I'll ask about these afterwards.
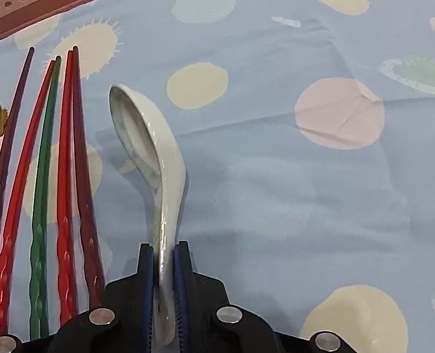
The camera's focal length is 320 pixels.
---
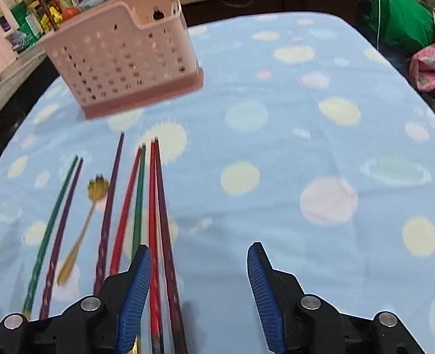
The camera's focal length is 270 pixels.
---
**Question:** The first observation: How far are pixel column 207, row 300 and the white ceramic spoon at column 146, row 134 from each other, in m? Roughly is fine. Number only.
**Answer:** 0.08

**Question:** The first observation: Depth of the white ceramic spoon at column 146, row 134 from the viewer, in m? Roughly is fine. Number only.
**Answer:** 0.14

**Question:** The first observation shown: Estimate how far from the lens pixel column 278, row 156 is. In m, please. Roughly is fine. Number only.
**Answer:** 0.14

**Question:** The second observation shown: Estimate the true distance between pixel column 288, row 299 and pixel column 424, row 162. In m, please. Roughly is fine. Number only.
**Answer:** 0.22

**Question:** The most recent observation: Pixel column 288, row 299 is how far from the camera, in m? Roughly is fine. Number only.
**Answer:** 0.08

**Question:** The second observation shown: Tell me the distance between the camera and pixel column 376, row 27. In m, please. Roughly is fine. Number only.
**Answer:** 0.75

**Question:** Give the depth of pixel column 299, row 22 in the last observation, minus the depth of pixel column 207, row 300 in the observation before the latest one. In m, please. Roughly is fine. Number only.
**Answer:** 0.36

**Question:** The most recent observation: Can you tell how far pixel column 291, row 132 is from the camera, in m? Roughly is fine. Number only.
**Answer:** 0.26

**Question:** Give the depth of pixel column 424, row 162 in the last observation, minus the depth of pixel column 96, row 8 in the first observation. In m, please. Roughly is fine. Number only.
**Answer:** -0.03

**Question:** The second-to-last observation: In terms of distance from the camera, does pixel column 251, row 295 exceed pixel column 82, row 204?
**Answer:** No.

